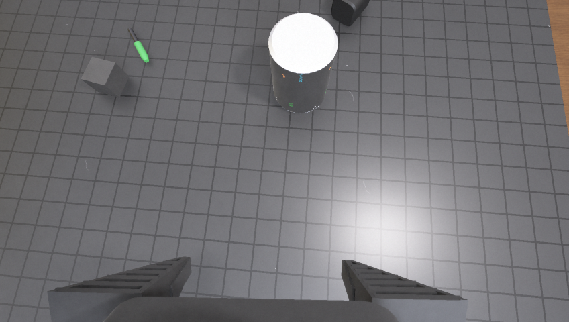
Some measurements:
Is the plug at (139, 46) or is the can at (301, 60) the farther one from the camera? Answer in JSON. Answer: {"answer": "plug"}
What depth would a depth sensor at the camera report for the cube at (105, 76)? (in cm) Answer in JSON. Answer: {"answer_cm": 38.7}
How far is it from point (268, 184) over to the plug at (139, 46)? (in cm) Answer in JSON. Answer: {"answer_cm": 27.7}
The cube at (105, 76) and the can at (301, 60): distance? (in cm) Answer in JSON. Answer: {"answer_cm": 26.8}
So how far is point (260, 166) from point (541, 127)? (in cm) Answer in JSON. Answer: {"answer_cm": 38.1}
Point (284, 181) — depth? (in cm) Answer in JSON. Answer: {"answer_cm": 38.3}
